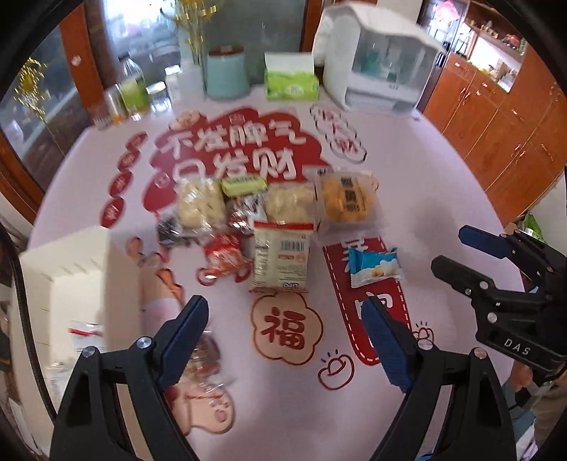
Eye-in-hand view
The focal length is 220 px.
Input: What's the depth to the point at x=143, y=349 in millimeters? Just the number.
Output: 64
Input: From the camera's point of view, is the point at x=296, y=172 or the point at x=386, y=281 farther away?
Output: point at x=296, y=172
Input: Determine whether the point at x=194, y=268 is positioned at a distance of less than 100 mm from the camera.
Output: No
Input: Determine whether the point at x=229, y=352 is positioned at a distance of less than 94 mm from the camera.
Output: No
